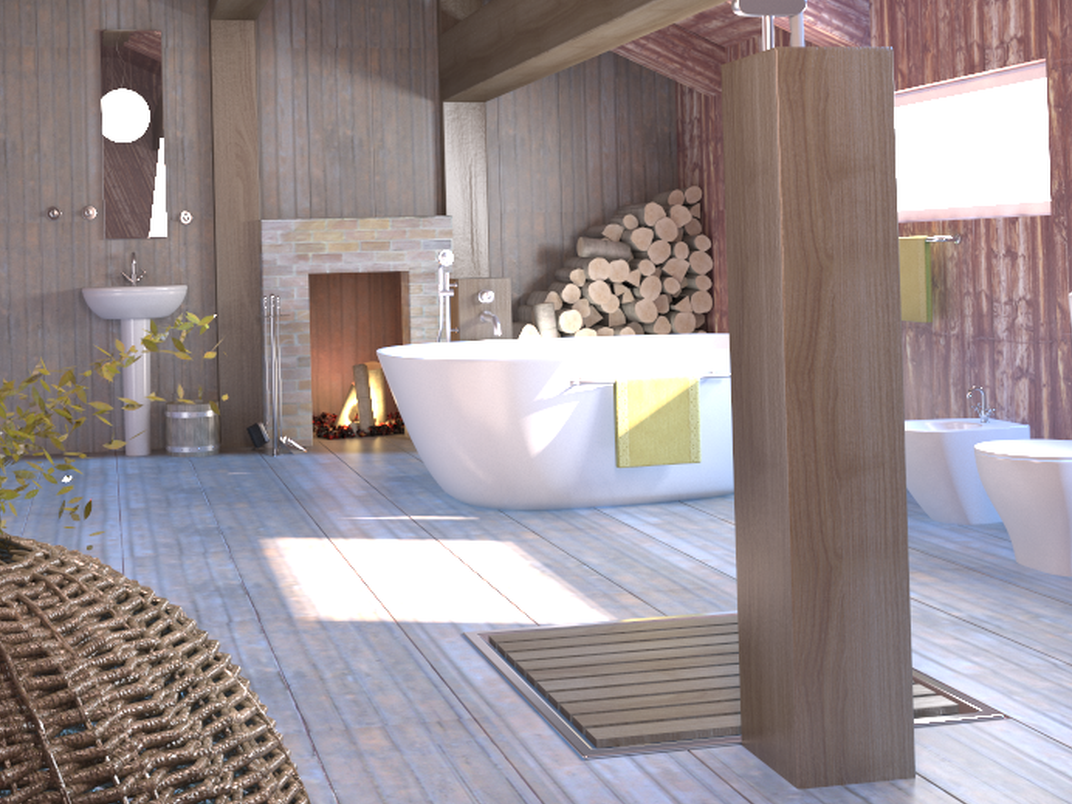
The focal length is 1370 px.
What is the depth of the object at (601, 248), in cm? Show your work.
Opposite edges: (576, 245), (632, 253)
Actual size ≈ 33.3 cm
Size in the image = sqrt((632 - 576)^2 + (253 - 245)^2) = 57 px
Distance = focal length * actual size / size in the image = 1370 * 33.3 / 57 = 800.4 cm
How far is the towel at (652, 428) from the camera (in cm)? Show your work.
Opposite edges: (657, 379), (657, 465)
Actual size ≈ 35.0 cm
Size in the image = 465 - 379 = 86 px
Distance = focal length * actual size / size in the image = 1370 * 35.0 / 86 = 557.6 cm
